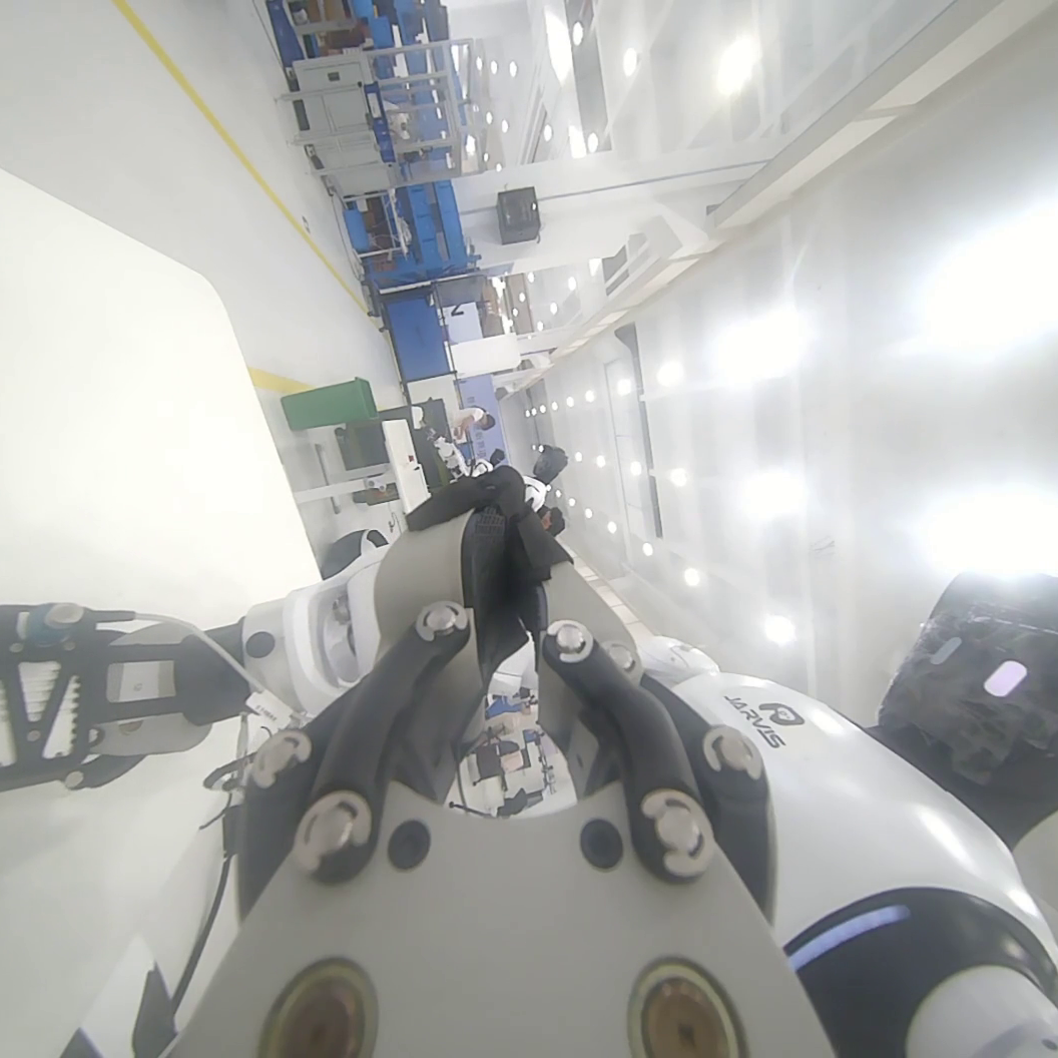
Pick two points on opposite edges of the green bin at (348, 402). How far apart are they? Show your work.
Real size ≈ 47.4 cm
Edges: (286, 417), (371, 396)
Apparent size = √((371 - 286)² + (417 - 396)²) = 88 px
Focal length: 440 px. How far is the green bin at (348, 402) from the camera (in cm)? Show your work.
Distance = focal length · real size / apparent size = 440 · 47.4 / 88 = 237.0 cm
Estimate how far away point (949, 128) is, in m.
2.366
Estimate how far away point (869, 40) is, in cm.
261.7
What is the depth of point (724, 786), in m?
0.073
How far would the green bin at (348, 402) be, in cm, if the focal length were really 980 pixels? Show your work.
Distance = focal length · real size / apparent size = 980 · 47.4 / 88 = 527.9 cm
